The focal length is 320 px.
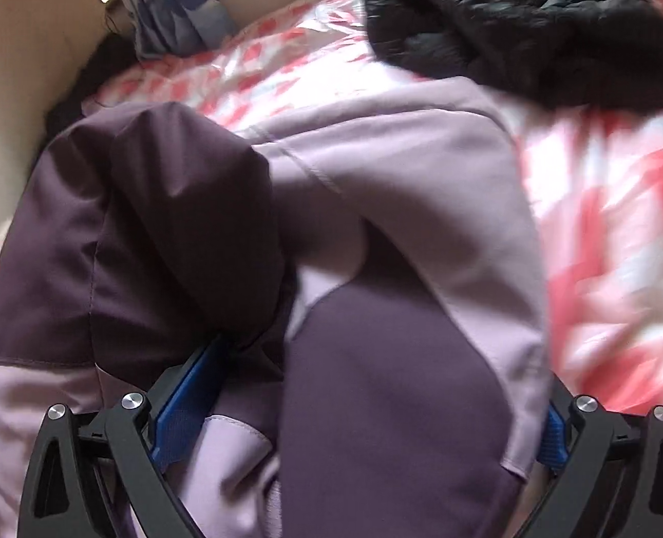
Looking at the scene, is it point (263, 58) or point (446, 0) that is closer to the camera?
point (446, 0)

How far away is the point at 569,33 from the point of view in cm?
16.2

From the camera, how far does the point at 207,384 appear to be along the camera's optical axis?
91mm

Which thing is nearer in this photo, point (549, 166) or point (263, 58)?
point (549, 166)

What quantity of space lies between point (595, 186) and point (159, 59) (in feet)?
3.798

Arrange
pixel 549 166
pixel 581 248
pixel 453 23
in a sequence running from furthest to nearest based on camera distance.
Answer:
pixel 453 23 > pixel 549 166 > pixel 581 248

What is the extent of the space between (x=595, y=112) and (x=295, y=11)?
0.808 metres

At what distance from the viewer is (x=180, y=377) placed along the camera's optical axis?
80mm

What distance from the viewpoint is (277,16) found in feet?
2.209

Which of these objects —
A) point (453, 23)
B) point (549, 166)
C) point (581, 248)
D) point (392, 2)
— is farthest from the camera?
point (392, 2)

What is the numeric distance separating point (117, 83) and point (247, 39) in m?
0.448

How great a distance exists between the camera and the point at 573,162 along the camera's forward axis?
0.155 meters

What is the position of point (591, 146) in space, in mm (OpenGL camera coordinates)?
(184, 85, -154)

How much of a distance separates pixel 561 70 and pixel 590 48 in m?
0.046

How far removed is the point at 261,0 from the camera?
2.333ft

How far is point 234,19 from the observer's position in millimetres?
757

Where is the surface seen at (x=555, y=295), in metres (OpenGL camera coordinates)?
(0.107, -0.015, -0.124)

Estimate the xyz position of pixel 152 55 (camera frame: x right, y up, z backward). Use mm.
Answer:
(-629, 700, -759)

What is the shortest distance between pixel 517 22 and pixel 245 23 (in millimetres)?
942

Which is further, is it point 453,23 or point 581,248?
point 453,23

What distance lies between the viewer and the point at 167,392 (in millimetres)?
74

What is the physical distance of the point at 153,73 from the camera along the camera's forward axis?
0.716 metres

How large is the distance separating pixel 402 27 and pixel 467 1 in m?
0.140
